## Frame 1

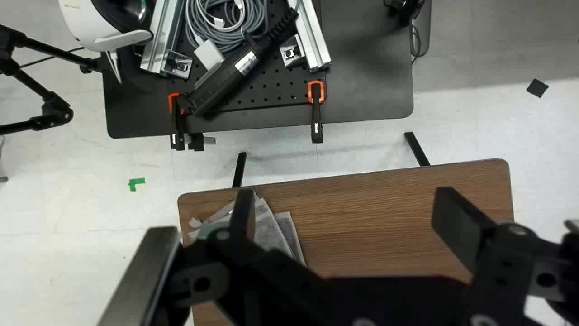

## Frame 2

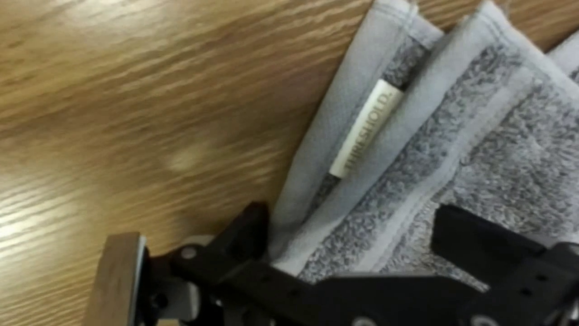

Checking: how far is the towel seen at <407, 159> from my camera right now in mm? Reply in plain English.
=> The depth of the towel seen at <407, 159> is 134 mm.
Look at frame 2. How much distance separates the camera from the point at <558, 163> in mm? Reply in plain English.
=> In camera coordinates, the point at <558, 163> has a depth of 136 mm.
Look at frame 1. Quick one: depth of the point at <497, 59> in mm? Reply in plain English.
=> The range from the camera to the point at <497, 59> is 1262 mm.
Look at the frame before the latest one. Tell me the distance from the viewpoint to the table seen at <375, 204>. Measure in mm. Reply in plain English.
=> From where the picture was taken, the table seen at <375, 204> is about 618 mm away.
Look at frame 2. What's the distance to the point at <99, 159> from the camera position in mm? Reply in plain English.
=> Relative to the camera, the point at <99, 159> sits at a depth of 127 mm.
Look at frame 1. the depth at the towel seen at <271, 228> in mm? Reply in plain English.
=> The camera is separated from the towel seen at <271, 228> by 619 mm.
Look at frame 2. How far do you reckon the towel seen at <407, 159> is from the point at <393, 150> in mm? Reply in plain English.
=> The 3D distance between the towel seen at <407, 159> and the point at <393, 150> comes to 8 mm.
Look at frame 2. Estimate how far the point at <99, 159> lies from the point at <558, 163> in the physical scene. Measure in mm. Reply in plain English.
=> The distance from the point at <558, 163> to the point at <99, 159> is 183 mm.
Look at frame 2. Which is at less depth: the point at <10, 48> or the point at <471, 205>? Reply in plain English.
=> Of the point at <10, 48> and the point at <471, 205>, the camera is closer to the point at <10, 48>.
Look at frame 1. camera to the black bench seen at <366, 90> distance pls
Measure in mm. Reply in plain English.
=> The black bench seen at <366, 90> lies at roughly 616 mm from the camera.
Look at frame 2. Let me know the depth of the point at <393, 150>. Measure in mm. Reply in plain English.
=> The point at <393, 150> lies at roughly 131 mm from the camera.
